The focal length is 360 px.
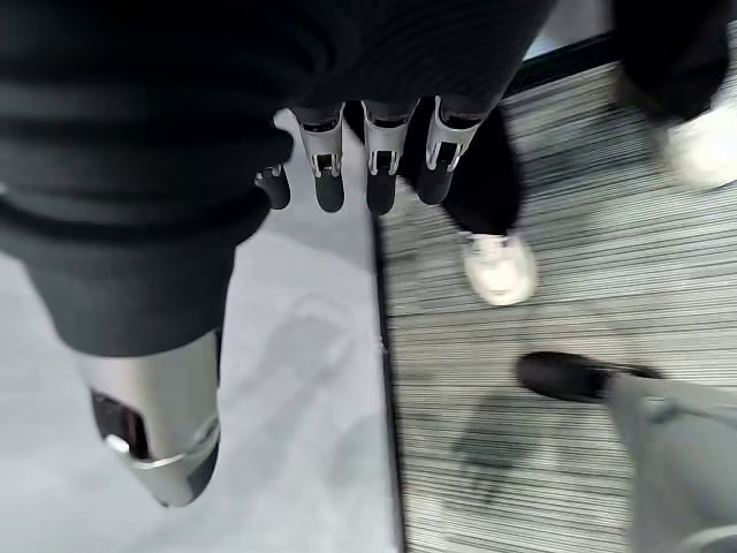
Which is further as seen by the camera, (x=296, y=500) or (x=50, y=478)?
(x=296, y=500)

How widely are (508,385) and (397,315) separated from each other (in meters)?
0.214

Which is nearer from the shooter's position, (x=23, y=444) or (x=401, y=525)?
(x=23, y=444)

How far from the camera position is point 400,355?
0.659 meters

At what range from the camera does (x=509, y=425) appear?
0.575m

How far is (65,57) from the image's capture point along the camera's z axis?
4.1 centimetres

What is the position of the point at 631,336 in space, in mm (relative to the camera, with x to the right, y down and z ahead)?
(399, 62, 515)

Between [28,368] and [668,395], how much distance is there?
476mm

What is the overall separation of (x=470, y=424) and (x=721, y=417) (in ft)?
1.315

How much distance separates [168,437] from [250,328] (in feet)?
1.038

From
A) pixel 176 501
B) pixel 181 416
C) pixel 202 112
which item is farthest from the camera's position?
pixel 176 501

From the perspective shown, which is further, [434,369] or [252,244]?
[434,369]

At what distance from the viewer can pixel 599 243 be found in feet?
1.781

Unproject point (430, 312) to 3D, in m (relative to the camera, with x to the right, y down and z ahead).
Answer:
(0.141, 0.035, 0.642)

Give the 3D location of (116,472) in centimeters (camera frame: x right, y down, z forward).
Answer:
(-16.7, 12.9, 26.0)

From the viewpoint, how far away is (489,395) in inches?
23.25

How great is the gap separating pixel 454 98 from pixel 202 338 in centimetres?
7.7

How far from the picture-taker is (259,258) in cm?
40.4

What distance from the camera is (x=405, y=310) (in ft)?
2.167

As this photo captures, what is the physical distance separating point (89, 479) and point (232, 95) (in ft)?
0.965

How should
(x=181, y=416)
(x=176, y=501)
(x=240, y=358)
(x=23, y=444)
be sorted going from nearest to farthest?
(x=181, y=416) < (x=176, y=501) < (x=23, y=444) < (x=240, y=358)

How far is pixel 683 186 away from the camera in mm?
504

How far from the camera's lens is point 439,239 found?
0.646 meters
